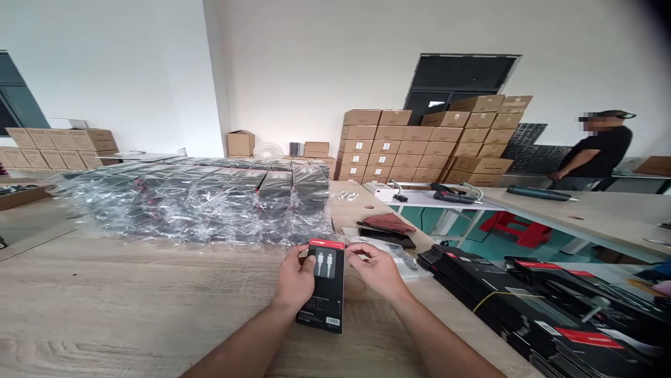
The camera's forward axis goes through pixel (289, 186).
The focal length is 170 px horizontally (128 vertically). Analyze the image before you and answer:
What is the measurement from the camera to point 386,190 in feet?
3.266

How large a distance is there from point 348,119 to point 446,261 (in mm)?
2249

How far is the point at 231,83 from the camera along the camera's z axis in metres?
2.041

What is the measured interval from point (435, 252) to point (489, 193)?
4.379 feet

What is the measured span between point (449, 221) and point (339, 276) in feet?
5.224

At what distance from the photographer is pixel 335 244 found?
378mm

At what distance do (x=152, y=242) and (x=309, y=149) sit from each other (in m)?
2.255

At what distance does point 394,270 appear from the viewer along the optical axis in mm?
304

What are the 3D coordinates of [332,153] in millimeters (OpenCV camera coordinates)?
(673, -680, 2619)

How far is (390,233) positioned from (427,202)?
27.57 inches

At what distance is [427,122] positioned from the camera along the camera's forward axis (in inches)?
88.21

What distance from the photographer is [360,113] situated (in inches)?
80.20

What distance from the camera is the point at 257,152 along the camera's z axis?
166.4 cm

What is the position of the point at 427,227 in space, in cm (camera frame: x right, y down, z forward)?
(183.8, 72.5, 221.9)

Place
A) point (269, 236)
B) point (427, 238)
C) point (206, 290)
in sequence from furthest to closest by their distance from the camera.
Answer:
point (427, 238) → point (269, 236) → point (206, 290)

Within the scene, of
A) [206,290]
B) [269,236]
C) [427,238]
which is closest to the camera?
[206,290]

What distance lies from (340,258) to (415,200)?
977mm

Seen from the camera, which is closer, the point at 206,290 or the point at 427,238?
the point at 206,290

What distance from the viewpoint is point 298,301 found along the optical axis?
0.272 metres

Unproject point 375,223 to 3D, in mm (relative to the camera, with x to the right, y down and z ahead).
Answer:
(330, 185, 637)

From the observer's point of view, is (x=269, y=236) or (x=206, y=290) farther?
(x=269, y=236)

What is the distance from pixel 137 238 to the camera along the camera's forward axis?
1.708 feet
